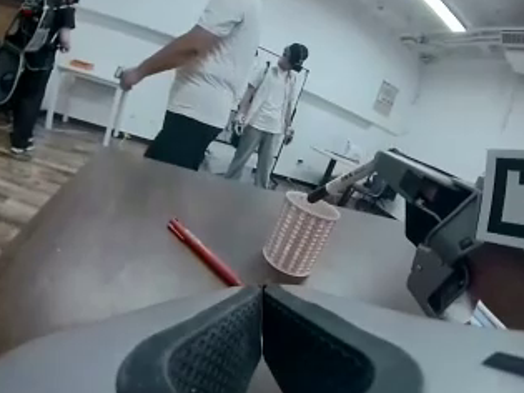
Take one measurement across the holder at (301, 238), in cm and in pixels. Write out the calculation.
True size ~ 7.1 cm
Edge pixels: (276, 223), (322, 246)
Size in pixels = sqrt((322 - 276)**2 + (246 - 223)**2) = 51 px
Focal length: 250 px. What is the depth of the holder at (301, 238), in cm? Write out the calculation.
Depth = focal length * true size / size in pixels = 250 * 7.1 / 51 = 34.8 cm
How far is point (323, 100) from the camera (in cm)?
377.6
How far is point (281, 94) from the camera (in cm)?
230.6
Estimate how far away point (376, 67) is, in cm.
382.7
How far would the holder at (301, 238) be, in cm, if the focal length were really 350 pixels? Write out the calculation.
Depth = focal length * true size / size in pixels = 350 * 7.1 / 51 = 48.7 cm
